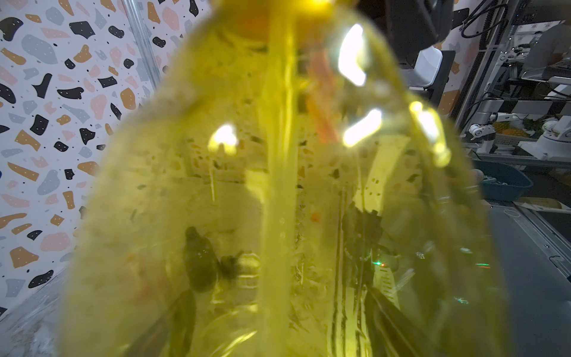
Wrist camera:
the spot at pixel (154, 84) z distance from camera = 80.9 centimetres.
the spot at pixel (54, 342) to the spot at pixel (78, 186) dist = 37.8 centimetres.
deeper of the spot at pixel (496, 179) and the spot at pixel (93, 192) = The spot at pixel (496, 179).
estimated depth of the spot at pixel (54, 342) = 40.6 centimetres.
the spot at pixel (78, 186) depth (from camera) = 58.9 centimetres.
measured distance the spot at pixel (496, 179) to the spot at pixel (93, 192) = 135.1 centimetres.
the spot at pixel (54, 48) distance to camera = 51.7 centimetres.
